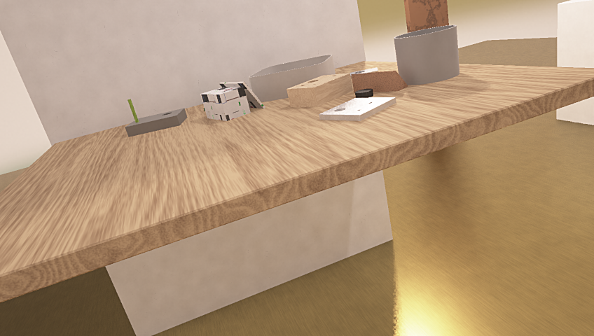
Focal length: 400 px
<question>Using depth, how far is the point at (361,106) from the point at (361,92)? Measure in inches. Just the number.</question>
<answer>4.2</answer>
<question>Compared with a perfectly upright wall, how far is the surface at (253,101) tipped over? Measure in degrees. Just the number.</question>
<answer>28</answer>
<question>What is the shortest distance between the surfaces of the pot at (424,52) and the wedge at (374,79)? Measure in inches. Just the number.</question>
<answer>0.4</answer>
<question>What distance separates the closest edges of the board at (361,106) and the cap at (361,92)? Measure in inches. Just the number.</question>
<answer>1.1</answer>
